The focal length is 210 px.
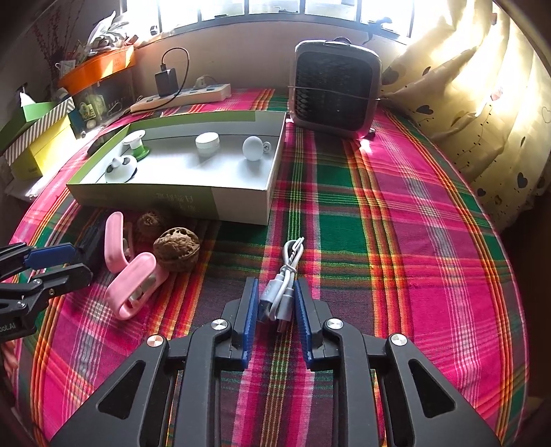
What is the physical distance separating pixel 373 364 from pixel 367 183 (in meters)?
0.179

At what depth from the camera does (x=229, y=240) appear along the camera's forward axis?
0.152 meters

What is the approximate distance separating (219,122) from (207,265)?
18.9 cm

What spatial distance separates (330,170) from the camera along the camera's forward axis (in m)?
0.210

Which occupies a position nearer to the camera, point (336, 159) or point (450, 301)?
point (450, 301)

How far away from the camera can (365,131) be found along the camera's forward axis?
0.781ft

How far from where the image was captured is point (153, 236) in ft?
0.447

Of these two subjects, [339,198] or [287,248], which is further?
[339,198]

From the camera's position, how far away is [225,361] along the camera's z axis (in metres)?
0.064

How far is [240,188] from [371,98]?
0.203 m

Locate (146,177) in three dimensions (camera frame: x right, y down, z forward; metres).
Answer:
(-0.142, -0.061, 0.203)

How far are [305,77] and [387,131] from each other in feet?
0.600

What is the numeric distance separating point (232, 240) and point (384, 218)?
0.422ft

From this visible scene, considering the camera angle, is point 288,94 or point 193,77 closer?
point 288,94

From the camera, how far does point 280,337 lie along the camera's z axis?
0.362ft

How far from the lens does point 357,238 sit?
155mm

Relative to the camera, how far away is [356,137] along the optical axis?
0.251 m

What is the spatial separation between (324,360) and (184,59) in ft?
2.291

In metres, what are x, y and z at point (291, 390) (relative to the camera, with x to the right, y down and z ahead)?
(0.010, 0.086, 0.090)

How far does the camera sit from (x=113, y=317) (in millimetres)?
108

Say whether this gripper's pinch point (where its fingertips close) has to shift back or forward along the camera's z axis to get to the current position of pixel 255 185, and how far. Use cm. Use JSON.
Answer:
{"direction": "forward", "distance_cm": 5.9}

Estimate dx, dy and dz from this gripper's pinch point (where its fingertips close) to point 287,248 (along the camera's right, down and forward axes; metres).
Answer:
(0.008, -0.025, 0.015)

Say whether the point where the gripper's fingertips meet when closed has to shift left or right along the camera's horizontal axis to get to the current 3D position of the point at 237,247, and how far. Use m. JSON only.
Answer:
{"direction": "left", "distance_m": 0.027}

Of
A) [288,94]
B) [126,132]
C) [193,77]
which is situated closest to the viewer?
[126,132]

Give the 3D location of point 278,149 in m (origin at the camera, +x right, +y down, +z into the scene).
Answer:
(0.004, -0.070, 0.172)

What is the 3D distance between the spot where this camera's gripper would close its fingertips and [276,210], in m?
0.067

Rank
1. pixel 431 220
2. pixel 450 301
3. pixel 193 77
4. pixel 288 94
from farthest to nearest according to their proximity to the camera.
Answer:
pixel 193 77
pixel 288 94
pixel 431 220
pixel 450 301
